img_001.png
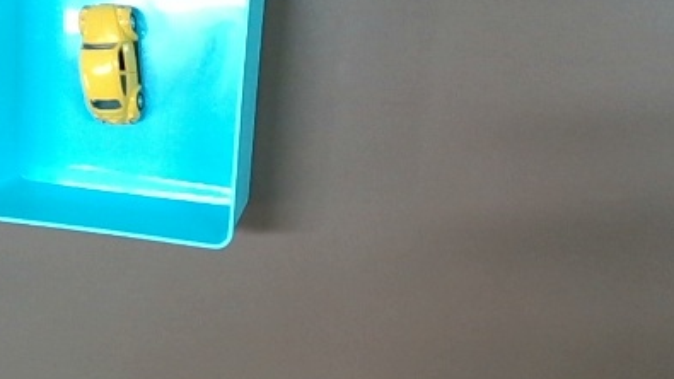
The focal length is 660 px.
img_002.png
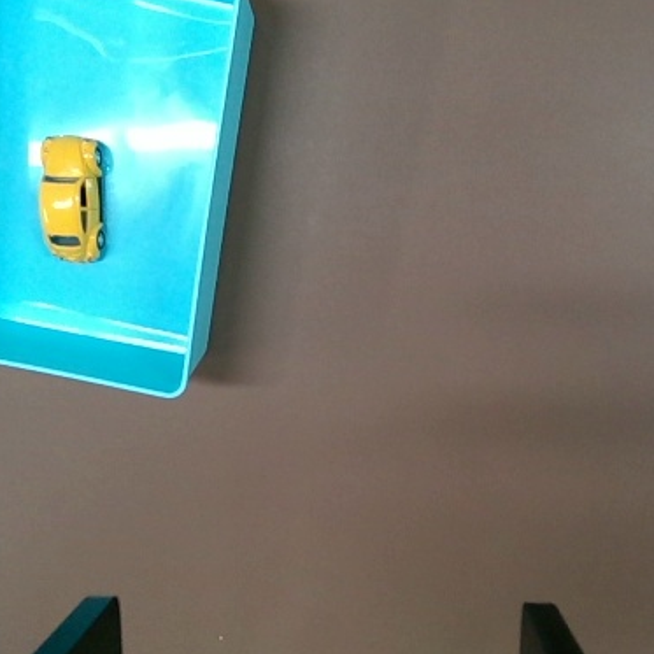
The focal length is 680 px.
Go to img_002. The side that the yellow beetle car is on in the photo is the left.
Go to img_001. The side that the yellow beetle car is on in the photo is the left.
